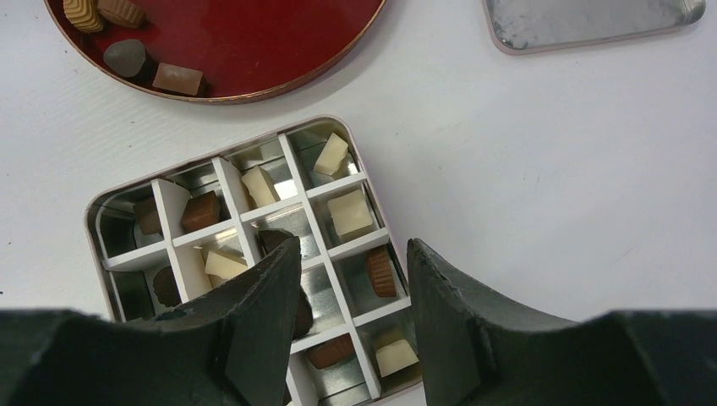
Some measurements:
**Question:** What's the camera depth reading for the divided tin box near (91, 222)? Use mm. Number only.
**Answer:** 230

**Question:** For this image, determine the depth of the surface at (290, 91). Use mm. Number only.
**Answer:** 301

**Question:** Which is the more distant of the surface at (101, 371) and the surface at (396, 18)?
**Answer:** surface at (396, 18)

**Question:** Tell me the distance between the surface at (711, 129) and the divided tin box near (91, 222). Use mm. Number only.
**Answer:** 477

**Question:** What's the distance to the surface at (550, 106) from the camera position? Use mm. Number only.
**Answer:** 306

